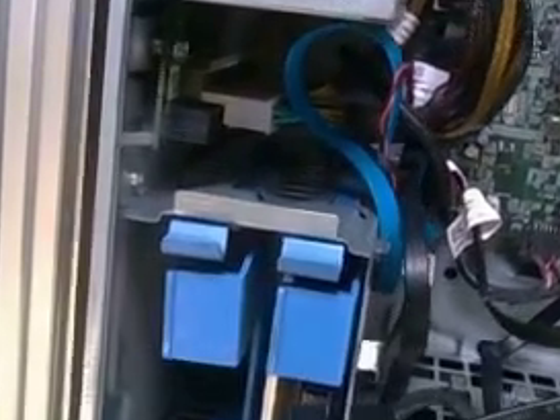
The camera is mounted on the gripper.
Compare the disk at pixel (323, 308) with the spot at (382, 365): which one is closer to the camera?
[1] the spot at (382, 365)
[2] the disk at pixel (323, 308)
2
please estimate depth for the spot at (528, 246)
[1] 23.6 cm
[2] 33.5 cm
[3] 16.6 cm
2
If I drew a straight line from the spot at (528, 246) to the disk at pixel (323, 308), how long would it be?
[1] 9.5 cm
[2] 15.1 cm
2
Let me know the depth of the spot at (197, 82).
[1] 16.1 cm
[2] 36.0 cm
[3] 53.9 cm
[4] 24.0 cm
4
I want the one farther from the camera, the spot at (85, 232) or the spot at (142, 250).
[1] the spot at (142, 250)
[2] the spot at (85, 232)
1
